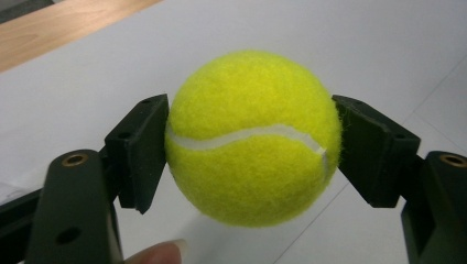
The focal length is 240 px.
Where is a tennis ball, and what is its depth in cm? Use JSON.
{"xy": [253, 129], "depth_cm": 8.0}
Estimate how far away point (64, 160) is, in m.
0.07
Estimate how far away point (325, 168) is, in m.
0.09
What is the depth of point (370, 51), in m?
0.29
